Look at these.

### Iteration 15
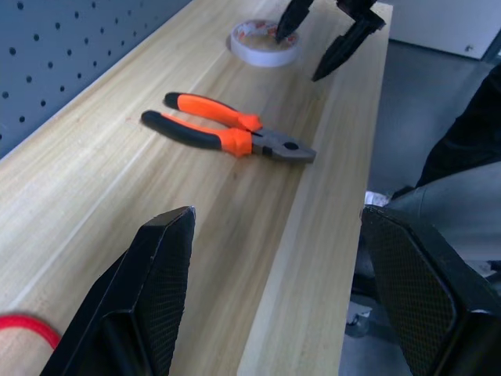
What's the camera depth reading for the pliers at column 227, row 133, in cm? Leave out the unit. 26.3
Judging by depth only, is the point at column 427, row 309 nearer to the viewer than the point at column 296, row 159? yes

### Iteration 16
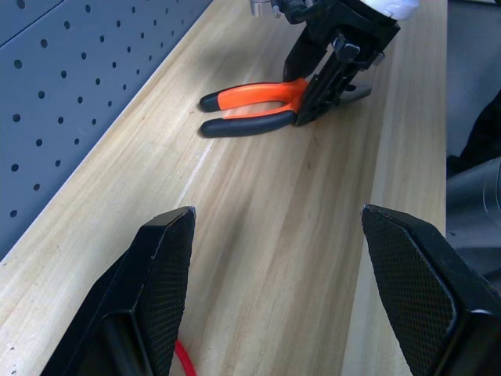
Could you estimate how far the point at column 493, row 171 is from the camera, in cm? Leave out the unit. 32.7
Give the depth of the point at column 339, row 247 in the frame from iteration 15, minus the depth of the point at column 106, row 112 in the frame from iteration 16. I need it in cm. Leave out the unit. -5.3
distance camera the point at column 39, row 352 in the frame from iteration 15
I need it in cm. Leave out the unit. 17.3

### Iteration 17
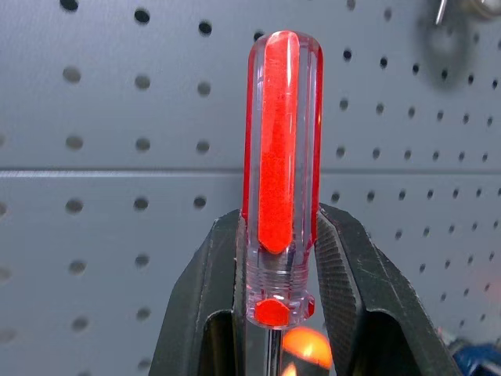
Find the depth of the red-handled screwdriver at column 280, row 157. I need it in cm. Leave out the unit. 8.9
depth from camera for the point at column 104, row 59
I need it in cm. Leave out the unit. 13.3
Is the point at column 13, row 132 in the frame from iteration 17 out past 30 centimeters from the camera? no
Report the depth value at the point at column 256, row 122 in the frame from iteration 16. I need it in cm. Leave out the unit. 26.3
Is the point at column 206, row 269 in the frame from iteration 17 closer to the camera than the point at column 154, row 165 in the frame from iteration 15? yes
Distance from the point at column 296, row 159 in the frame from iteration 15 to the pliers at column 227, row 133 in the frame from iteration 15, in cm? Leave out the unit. 6.3
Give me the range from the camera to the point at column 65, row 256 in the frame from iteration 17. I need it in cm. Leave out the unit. 13.9
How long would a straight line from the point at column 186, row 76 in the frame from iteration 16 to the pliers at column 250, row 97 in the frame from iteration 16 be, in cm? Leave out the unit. 8.7
